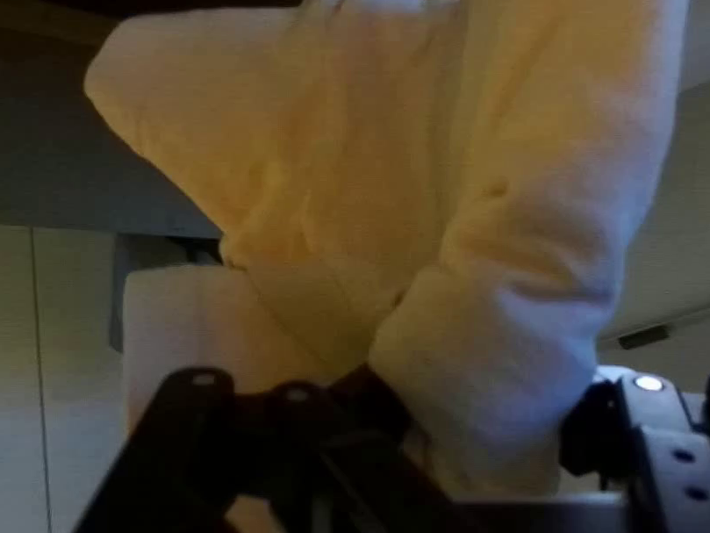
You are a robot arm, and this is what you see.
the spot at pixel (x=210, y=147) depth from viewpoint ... 18.7 centimeters
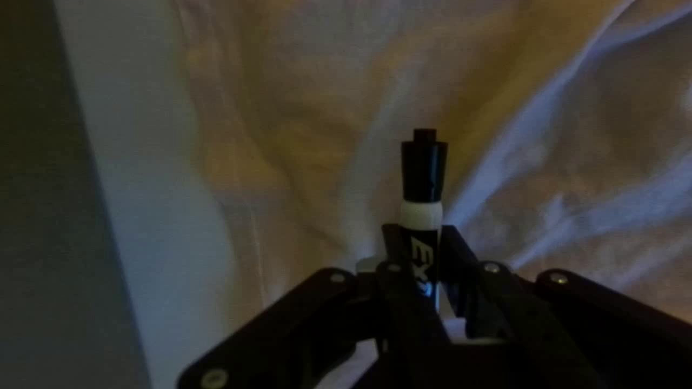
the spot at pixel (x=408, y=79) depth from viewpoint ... 18.0 centimeters
